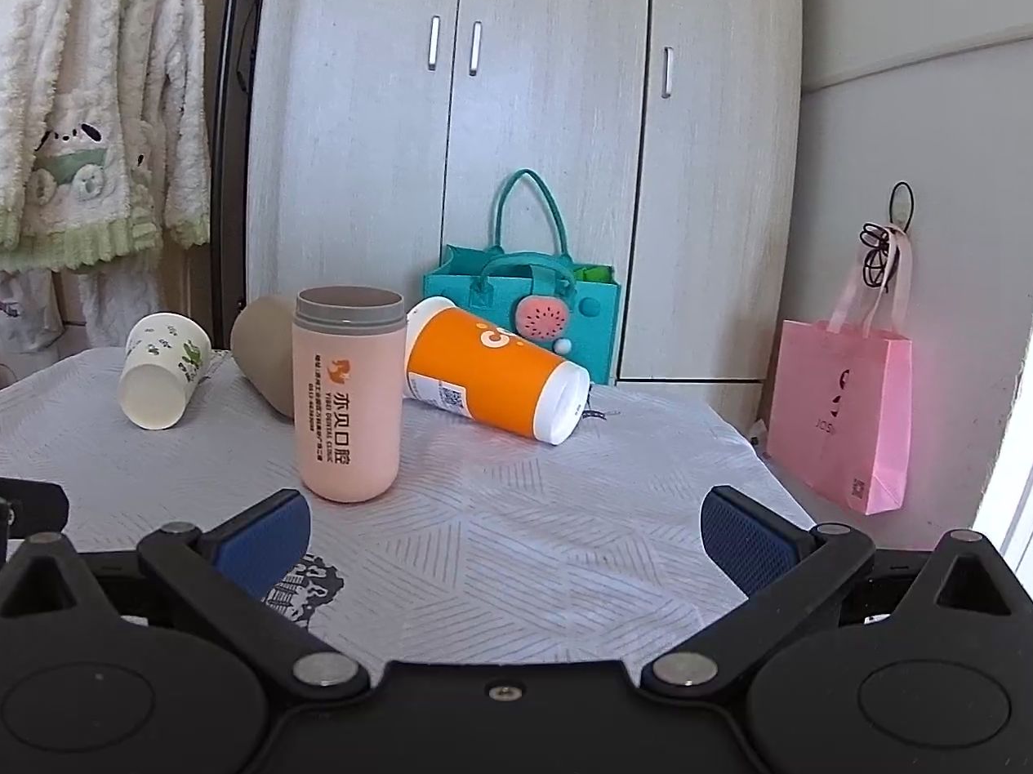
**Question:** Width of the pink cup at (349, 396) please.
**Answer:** 5.8 cm, roughly.

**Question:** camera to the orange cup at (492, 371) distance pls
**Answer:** Depth: 42.9 cm.

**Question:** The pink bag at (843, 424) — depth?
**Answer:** Approximately 83.4 cm.

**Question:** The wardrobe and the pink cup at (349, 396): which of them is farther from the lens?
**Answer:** It's the wardrobe.

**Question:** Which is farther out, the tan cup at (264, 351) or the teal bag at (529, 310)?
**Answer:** The teal bag, I'd say.

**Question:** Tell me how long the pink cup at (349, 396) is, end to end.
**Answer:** Maybe 12.2 cm.

